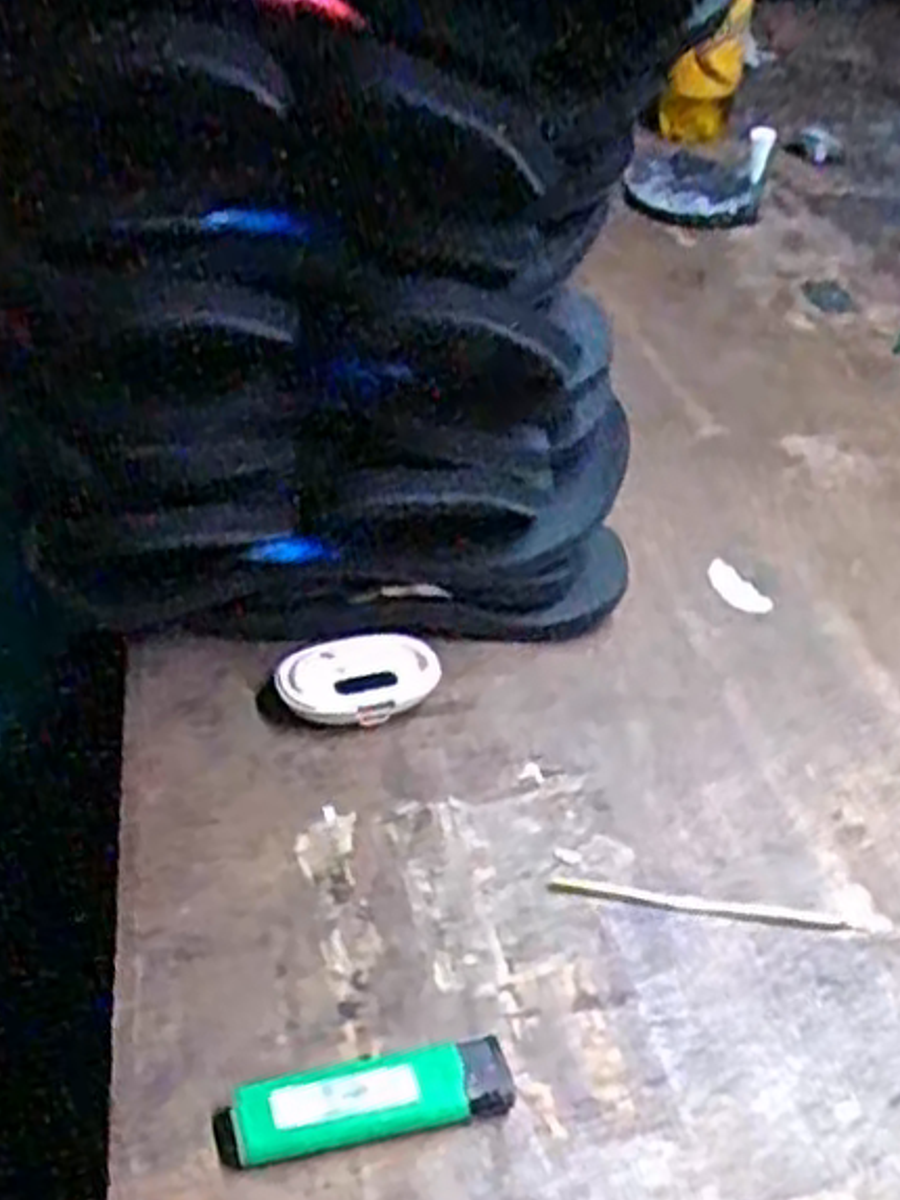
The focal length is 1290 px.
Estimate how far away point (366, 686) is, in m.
0.502
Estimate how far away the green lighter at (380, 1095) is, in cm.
37.2
